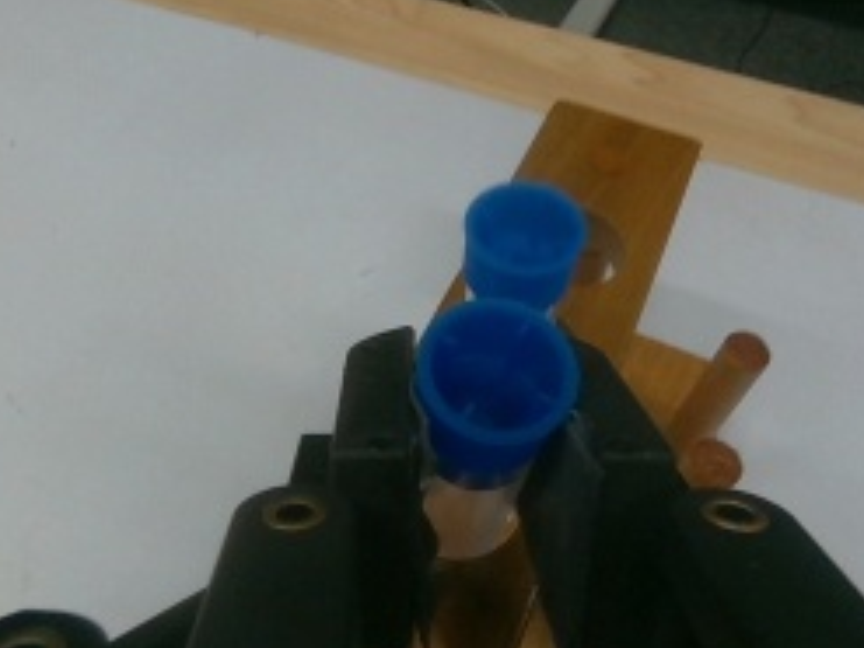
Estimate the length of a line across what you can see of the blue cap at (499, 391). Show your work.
Actual size ≈ 1.8 cm
Edge pixels: (478, 303), (519, 470)
Size in the image = √((519 − 478)² + (470 − 303)²) = 172 px
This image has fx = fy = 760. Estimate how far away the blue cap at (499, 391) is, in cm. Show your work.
Depth = focal length × actual size ÷ size in the image = 760 × 1.8 ÷ 172 = 8.0 cm
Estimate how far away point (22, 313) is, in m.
0.249
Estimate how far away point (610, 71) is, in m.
0.368
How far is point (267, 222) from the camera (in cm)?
27.5
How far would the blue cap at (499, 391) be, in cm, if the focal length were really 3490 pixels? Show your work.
Depth = focal length × actual size ÷ size in the image = 3490 × 1.8 ÷ 172 = 36.5 cm
